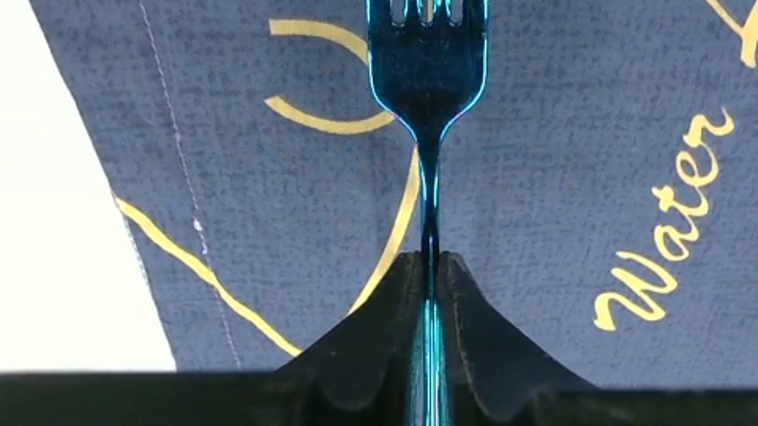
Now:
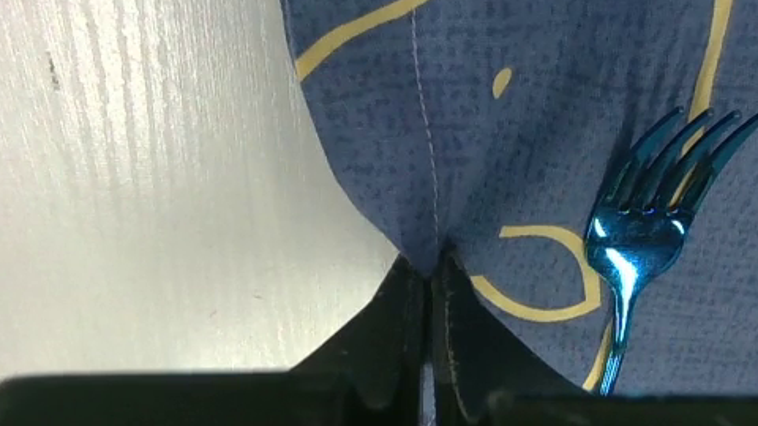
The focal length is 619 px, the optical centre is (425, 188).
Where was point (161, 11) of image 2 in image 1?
out of view
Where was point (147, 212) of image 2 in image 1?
out of view
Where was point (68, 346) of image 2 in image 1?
out of view
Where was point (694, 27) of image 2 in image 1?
out of view
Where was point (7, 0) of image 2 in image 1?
out of view
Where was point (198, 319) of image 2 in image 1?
out of view
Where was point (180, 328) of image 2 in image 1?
out of view
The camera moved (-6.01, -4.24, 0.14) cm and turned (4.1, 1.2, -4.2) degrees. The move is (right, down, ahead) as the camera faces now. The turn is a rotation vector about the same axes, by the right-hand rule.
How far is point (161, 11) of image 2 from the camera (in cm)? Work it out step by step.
In image 1: out of view, so can't triangulate
Estimated depth ≈ 11.4 cm
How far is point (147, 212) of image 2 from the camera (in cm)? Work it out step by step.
In image 1: out of view, so can't triangulate
Estimated depth ≈ 13.8 cm
